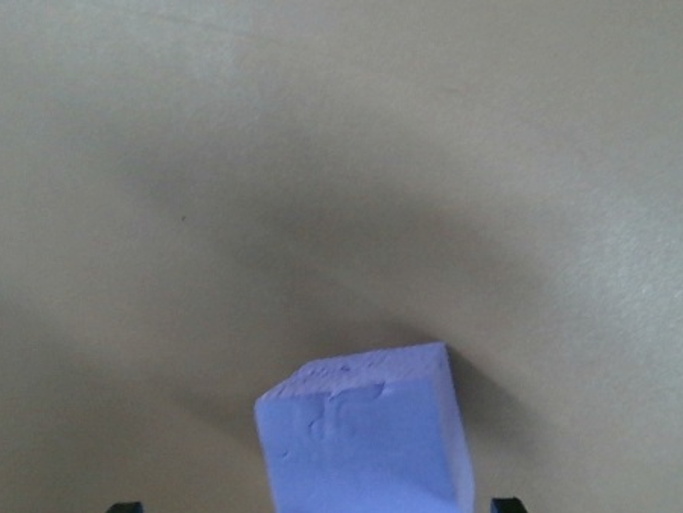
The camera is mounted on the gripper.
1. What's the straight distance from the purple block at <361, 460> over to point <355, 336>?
about 6.8 centimetres
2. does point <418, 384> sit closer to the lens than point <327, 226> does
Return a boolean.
true
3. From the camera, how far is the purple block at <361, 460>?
about 17.1 centimetres
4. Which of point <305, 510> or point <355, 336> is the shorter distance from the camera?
point <305, 510>
